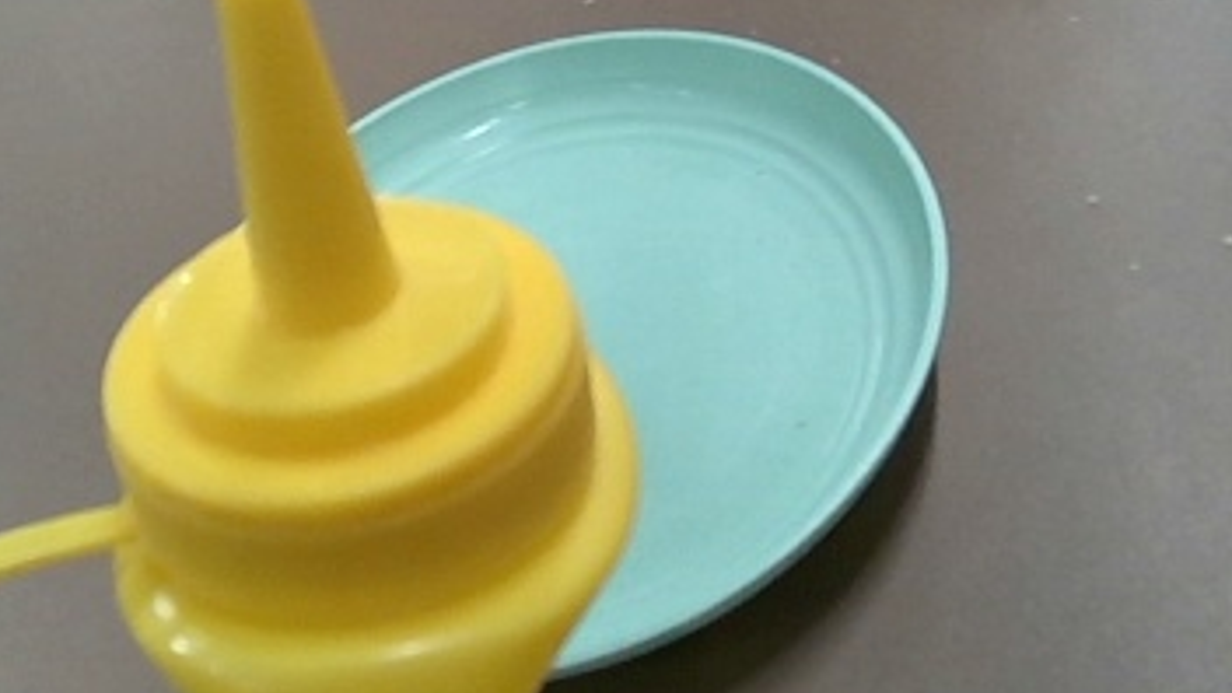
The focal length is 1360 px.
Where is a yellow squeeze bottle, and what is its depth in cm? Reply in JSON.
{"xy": [365, 418], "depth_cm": 9.4}
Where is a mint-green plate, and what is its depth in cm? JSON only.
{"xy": [736, 215], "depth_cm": 35.3}
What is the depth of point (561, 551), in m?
0.102
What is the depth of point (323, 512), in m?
0.092
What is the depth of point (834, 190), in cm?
34.1
